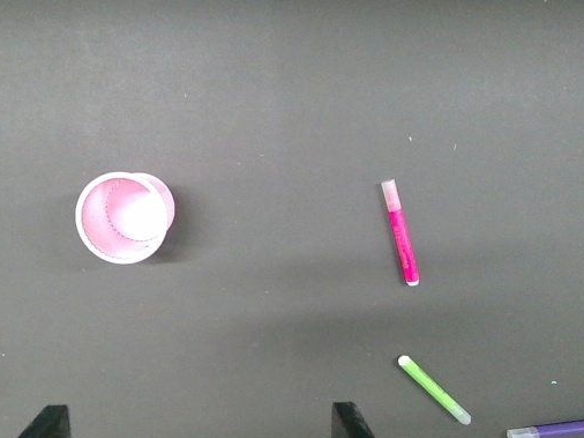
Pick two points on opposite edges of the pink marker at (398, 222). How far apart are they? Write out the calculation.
True span ≈ 13.1 cm
Edge pixels: (388, 180), (414, 284)
Span in pixels = √((414 - 388)² + (284 - 180)²) = 107 px
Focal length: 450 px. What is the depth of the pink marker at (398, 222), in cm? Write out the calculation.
Depth = focal length × true span / span in pixels = 450 × 13.1 / 107 = 55.1 cm
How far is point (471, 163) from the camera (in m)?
0.524
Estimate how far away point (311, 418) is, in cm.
59.7
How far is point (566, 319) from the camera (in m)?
0.569
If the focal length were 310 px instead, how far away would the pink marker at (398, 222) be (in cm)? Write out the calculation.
Depth = focal length × true span / span in pixels = 310 × 13.1 / 107 = 38.0 cm
